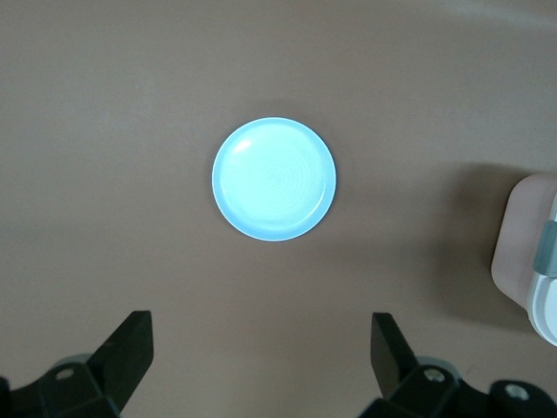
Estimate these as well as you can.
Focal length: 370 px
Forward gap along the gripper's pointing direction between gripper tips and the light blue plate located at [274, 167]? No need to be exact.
0.41 meters
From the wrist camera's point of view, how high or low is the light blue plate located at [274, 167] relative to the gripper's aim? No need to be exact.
up: 0.07 meters
